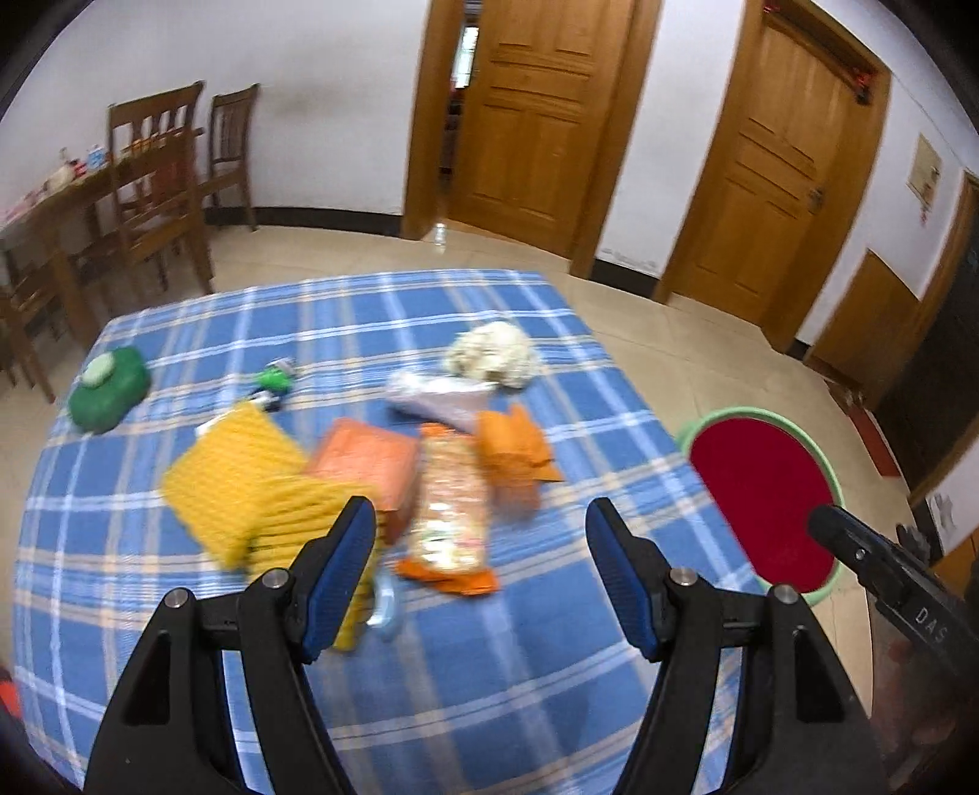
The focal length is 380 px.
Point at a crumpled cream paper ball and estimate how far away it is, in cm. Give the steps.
Pixel: (490, 355)
Edges: (453, 341), (538, 362)
Size in the image = sqrt((538 - 453)**2 + (362 - 341)**2) = 88 px
Physical size ~ 6.6 cm
Depth = focal length * physical size / size in the image = 380 * 6.6 / 88 = 28.5 cm
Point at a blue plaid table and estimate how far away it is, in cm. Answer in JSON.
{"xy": [429, 661], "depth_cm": 14.9}
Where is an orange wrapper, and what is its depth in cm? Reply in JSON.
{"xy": [511, 450], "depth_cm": 19.3}
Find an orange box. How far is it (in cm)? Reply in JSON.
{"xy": [368, 462], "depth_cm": 17.4}
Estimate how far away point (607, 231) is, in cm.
158.0
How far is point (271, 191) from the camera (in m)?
1.653
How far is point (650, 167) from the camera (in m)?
1.309
